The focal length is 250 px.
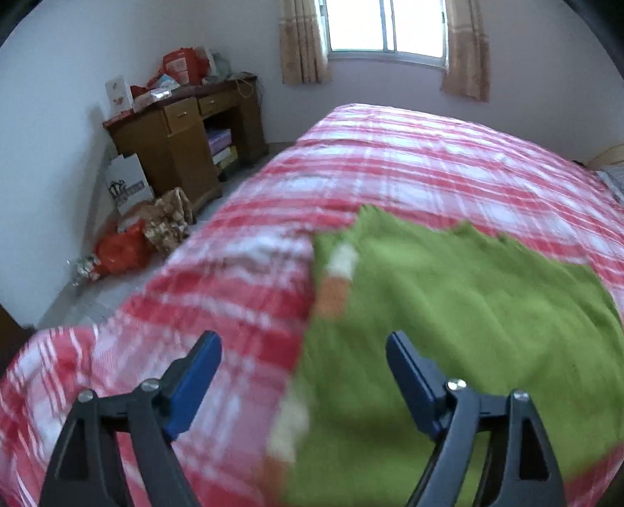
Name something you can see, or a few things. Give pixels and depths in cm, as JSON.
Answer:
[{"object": "wooden desk", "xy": [178, 141], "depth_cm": 116.0}, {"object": "green knit sweater", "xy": [451, 312], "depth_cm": 17.8}, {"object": "red plaid bed", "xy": [411, 161], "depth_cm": 44.9}]

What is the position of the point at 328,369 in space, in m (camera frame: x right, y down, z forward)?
(0.010, 0.069, 0.138)

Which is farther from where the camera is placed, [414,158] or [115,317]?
[414,158]

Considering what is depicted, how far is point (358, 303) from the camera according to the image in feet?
0.562

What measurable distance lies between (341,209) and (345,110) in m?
0.821

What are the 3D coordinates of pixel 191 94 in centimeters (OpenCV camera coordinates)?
(-69.9, -96.4, 113.8)

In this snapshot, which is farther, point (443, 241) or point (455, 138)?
point (455, 138)

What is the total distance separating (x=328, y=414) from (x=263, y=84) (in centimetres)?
231.1

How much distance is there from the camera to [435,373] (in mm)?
77

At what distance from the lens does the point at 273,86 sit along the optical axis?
1.774 m

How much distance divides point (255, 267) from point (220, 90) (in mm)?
1719

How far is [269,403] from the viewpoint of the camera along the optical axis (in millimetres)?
143

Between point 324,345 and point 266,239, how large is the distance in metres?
0.146

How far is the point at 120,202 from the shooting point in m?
1.261

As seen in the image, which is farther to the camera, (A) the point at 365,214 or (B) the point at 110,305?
(B) the point at 110,305

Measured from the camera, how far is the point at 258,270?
0.769 ft

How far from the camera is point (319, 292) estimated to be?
182 mm

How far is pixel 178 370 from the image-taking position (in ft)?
0.252
